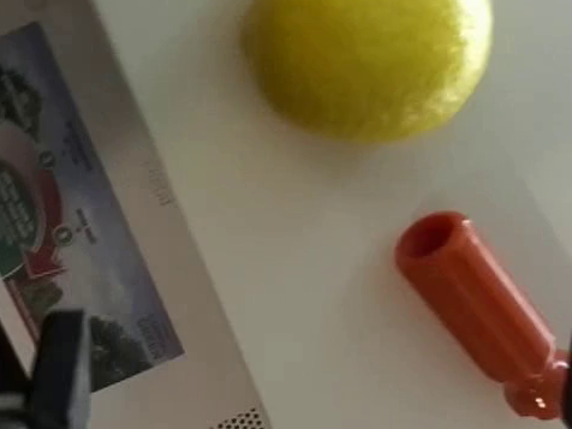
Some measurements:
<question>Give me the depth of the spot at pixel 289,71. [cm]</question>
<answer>Estimated at 26.9 cm.</answer>
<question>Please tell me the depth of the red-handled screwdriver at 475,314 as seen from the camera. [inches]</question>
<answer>That's 12.1 in.</answer>
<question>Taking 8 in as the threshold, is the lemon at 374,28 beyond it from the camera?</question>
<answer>yes</answer>
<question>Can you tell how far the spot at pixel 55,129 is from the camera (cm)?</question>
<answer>45.1 cm or so.</answer>
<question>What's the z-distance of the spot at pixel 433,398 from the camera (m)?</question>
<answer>Somewhere near 0.340 m.</answer>
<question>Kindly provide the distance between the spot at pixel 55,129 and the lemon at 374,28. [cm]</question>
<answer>Looks like 24.1 cm.</answer>
